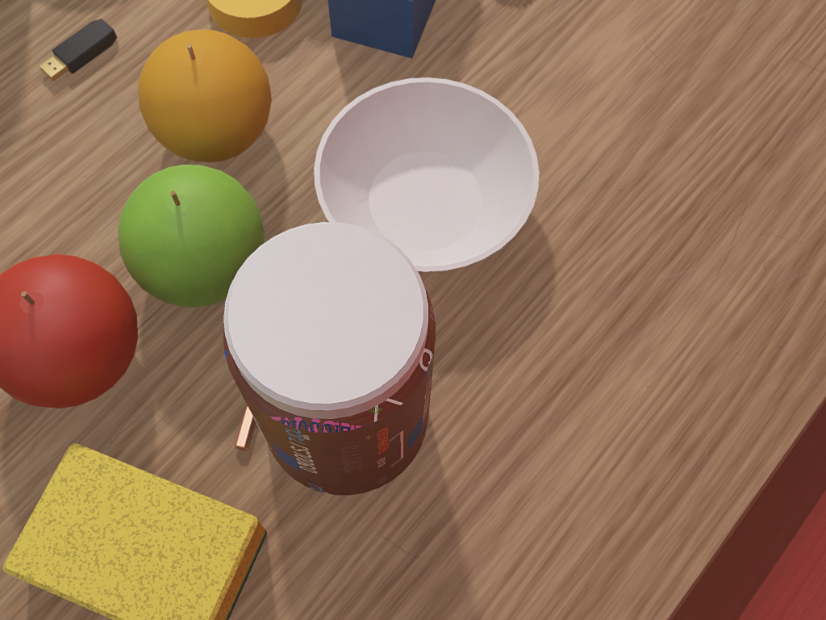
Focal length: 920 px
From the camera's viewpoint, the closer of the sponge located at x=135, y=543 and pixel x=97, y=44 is the sponge located at x=135, y=543.
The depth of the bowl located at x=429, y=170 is 0.54m.
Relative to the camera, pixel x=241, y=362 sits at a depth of 0.35m.
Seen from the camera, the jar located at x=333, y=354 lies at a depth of 0.35m.
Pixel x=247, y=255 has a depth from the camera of 0.47m.
